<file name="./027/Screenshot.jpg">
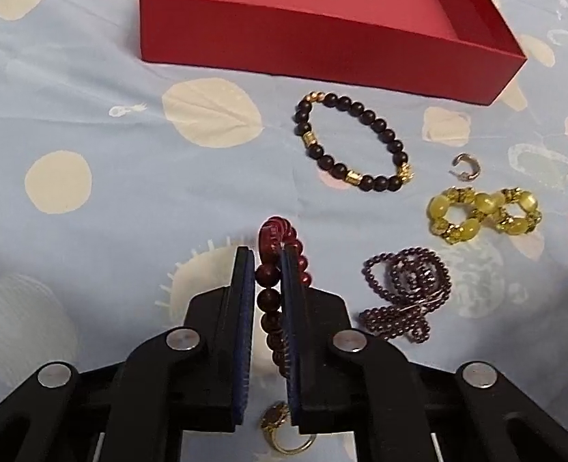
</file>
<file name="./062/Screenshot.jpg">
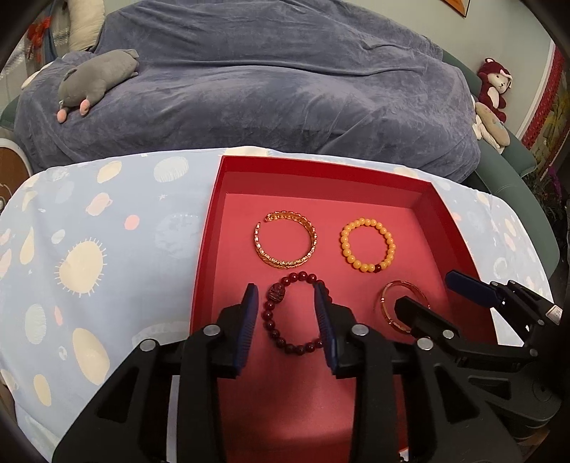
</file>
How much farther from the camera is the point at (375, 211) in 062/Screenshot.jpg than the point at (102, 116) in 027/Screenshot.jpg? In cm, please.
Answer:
4.2 cm
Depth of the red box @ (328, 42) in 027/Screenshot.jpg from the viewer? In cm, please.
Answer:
20.7 cm
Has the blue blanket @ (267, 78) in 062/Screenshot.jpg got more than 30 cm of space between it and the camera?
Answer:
yes
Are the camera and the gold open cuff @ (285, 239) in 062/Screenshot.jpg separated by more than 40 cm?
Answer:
no
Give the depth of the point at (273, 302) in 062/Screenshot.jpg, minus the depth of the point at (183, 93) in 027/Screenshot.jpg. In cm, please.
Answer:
-5.2 cm
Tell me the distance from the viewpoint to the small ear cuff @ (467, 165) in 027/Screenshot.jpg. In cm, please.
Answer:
23.5 cm
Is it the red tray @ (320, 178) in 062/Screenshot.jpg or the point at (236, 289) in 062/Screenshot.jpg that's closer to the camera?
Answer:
the point at (236, 289) in 062/Screenshot.jpg
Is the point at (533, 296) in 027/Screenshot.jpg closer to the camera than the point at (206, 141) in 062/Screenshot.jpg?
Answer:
yes
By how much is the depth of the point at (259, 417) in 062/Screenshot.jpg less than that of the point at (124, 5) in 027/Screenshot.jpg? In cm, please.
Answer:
12.5 cm
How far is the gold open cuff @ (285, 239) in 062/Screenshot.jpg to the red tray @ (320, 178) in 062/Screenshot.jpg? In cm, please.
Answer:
7.0 cm
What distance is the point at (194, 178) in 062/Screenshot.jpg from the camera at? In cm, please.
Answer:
22.9 cm
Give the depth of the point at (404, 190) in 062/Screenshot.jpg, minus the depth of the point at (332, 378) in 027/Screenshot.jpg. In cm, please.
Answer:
14.9 cm
